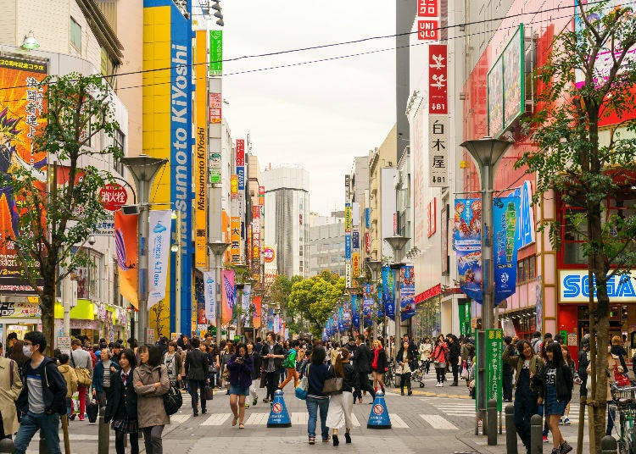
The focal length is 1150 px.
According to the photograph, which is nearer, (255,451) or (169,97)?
(255,451)

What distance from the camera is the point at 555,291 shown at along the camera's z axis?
143 ft

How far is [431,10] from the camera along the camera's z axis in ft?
247

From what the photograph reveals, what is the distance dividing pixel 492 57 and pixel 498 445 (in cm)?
3876

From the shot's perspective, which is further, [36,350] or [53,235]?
[53,235]

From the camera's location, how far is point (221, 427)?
24266 millimetres

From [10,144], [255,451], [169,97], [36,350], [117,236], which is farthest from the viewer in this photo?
[169,97]

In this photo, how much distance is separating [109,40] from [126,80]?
11.0 m

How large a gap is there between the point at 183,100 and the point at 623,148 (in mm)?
59753

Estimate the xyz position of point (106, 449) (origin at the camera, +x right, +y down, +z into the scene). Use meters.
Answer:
(-3.04, 3.19, 16.52)

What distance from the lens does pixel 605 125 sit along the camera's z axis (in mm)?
39156

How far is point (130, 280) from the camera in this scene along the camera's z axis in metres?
24.8

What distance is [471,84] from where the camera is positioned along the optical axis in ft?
213

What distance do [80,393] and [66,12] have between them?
2885 cm

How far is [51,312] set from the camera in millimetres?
20375

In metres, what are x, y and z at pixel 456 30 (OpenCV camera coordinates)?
(8.64, -12.29, 71.75)

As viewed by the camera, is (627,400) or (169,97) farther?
(169,97)

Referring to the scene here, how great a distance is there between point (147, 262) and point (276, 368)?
10.3m

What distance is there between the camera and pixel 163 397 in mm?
14617

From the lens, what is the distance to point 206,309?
171 ft

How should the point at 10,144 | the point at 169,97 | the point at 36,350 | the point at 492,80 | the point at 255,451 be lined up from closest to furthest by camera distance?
the point at 36,350
the point at 255,451
the point at 10,144
the point at 492,80
the point at 169,97

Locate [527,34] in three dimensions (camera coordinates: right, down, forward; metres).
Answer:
(8.72, -8.05, 48.00)

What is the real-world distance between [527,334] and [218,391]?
1483 centimetres
